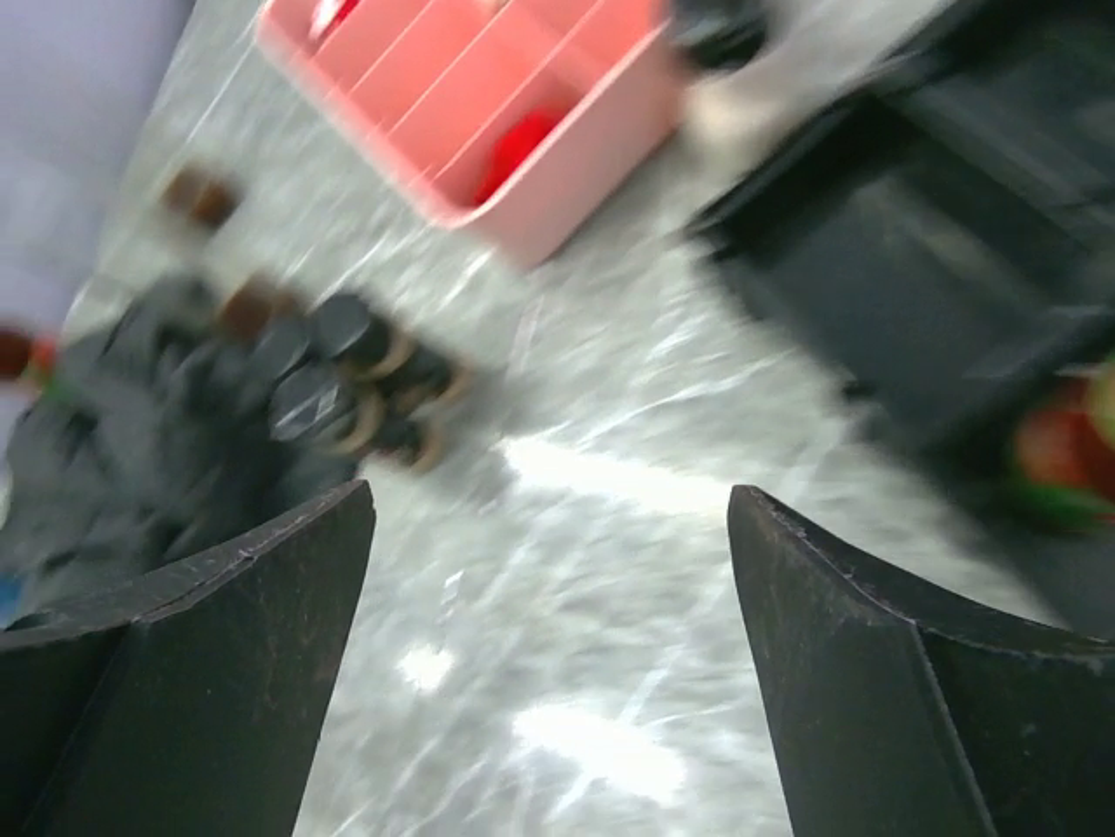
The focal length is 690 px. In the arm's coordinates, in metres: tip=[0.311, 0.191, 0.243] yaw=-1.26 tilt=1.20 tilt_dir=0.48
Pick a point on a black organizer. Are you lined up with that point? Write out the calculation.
Black organizer: pixel (927, 234)
Spot straight below the gripper: (746, 569)
Offset right in the picture ≈ 0.107 m
Offset up in the picture ≈ 0.170 m
Picture right, in the arm's axes = (cos(yaw), sin(yaw)) = (cos(-1.26), sin(-1.26)) = (0.306, -0.952)
Picture up, in the arm's axes = (-sin(yaw), cos(yaw)) = (0.952, 0.306)
Move = offset right × picture right + offset up × picture up = 0.107 × (0.306, -0.952) + 0.170 × (0.952, 0.306) = (0.195, -0.050) m
Target = tip + move = (0.311, 0.191) + (0.195, -0.050) = (0.506, 0.141) m
Length of the move = √(0.195² + (-0.050)²) = 0.201 m
Lined up (within 0.02 m)? 0.201 ≥ 0.02, so no
